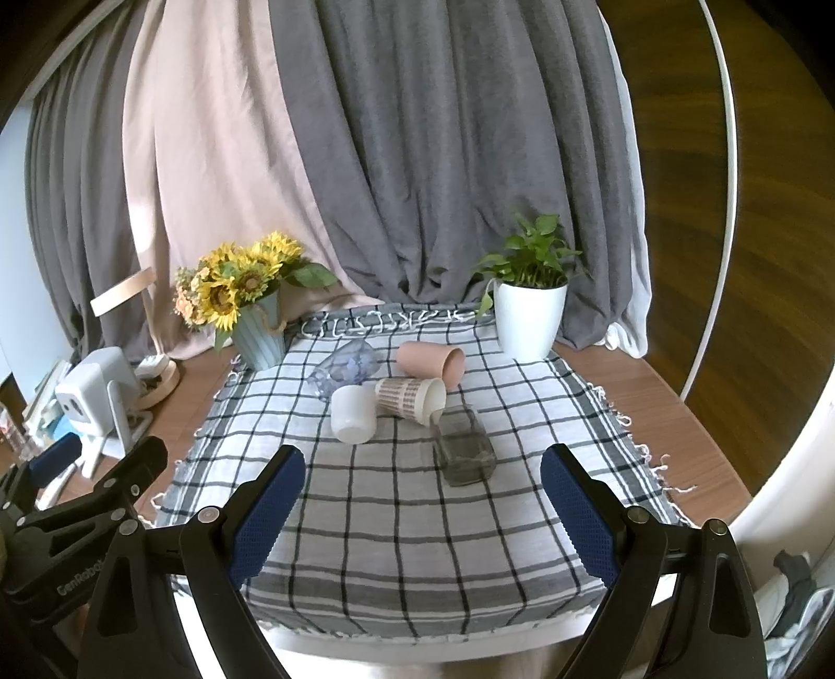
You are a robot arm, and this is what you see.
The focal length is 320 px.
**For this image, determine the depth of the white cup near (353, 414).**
The white cup near (353, 414) sits about 42.3 centimeters away.

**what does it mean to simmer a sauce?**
cook it gently just below boiling

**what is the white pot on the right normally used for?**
it's used to hold a growing plant.

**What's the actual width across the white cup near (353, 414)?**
I'd estimate 6.6 centimeters.

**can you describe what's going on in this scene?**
several cups and clear containers are grouped together on a checked cloth, most of them lying on their sides. there's a vase of flowers on one side and a potted plant on the other, with grey and pink curtains behind. dark gripper jaws reach in from the bottom of the view.

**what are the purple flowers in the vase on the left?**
they're mostly yellow, like sunflowers

